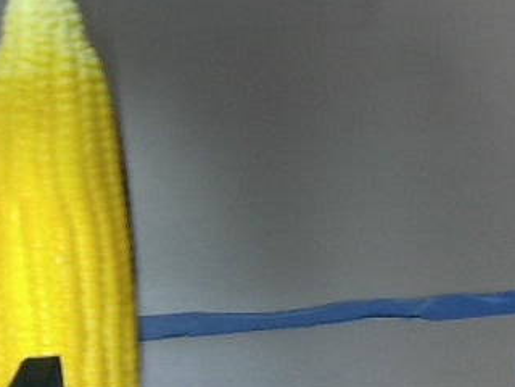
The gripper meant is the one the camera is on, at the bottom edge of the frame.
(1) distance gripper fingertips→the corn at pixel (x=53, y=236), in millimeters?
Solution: 107 mm
